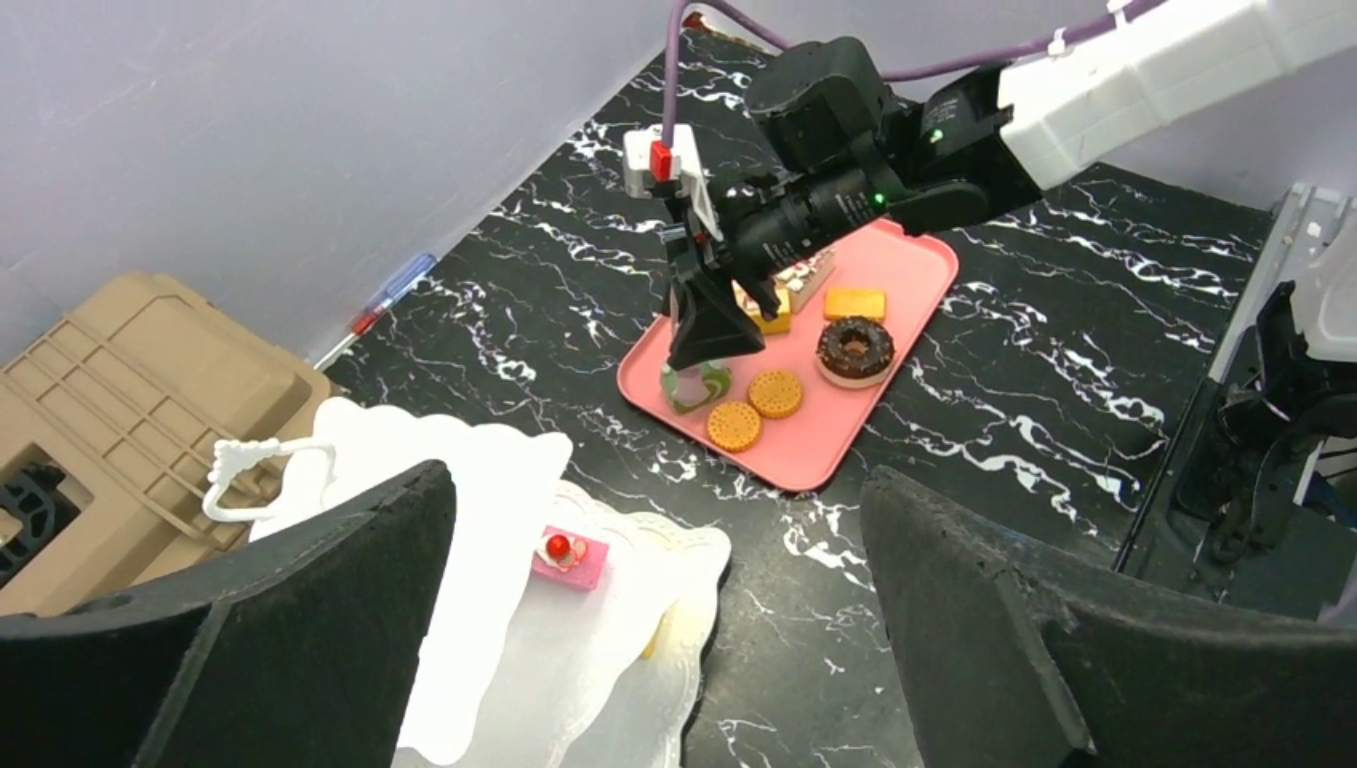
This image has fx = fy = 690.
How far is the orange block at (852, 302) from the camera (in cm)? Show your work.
Real size ≈ 5.6 cm
Opposite edges: (824, 302), (885, 304)
Size in pixels = √((885 - 824)² + (304 - 302)²) = 61 px
Distance from the camera = focal length × real size / size in pixels = 690 × 5.6 / 61 = 63.3 cm
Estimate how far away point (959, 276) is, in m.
0.674
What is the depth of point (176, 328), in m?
0.477
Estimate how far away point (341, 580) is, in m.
0.098
